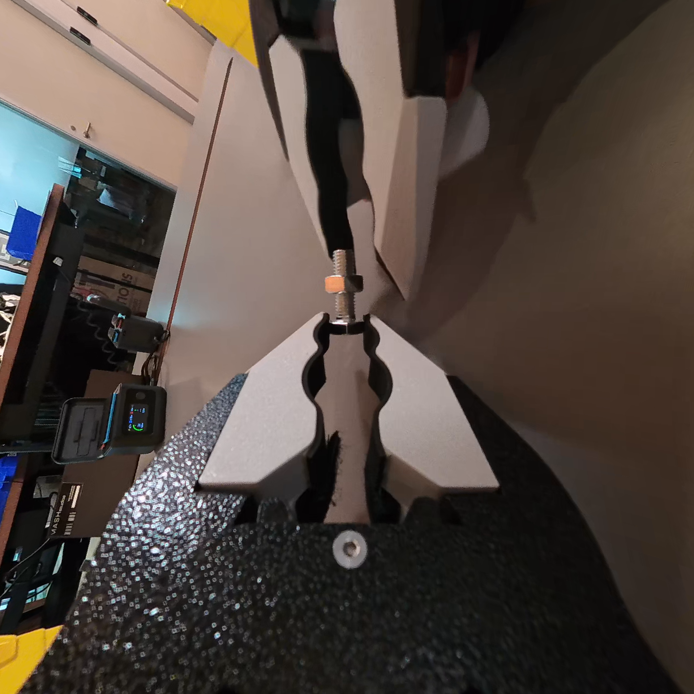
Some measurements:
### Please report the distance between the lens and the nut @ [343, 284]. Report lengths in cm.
12.7 centimetres

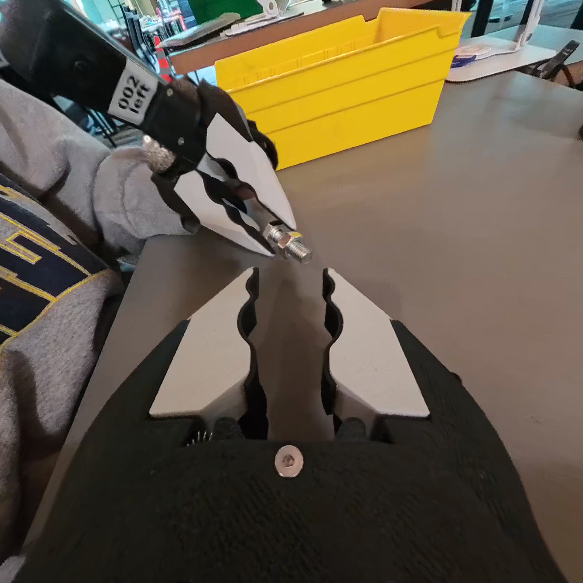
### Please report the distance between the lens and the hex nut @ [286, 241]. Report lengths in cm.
15.8 centimetres

